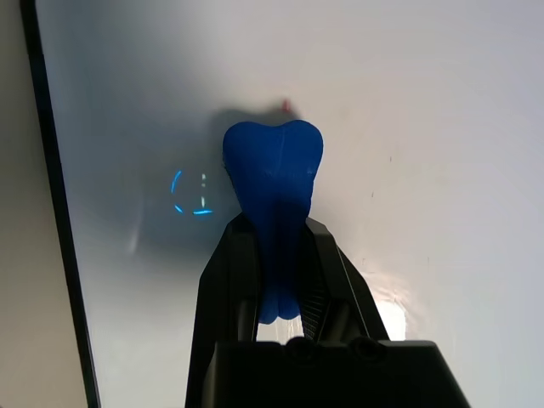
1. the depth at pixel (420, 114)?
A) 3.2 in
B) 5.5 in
B
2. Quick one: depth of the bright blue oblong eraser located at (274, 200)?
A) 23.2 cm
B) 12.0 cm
B
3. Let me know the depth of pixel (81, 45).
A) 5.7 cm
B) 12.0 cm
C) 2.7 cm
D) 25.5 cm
B
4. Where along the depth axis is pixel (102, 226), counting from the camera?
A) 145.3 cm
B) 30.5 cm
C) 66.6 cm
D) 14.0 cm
D
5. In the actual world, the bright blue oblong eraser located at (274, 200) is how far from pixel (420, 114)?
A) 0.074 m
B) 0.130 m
A
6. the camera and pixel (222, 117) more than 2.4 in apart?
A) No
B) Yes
B
